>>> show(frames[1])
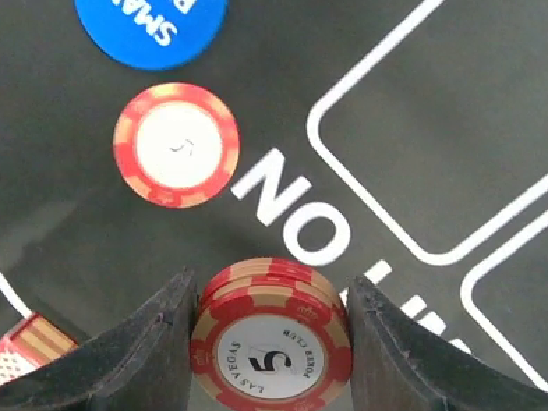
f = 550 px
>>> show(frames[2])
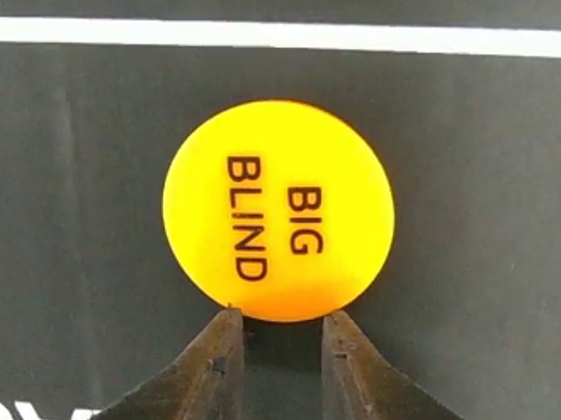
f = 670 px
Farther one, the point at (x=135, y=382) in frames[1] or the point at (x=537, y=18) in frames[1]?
the point at (x=537, y=18) in frames[1]
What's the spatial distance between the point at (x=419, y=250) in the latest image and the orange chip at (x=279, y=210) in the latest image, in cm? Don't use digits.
three centimetres
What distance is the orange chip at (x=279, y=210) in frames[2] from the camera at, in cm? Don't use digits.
fourteen centimetres
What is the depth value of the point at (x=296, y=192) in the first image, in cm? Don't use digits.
nineteen centimetres
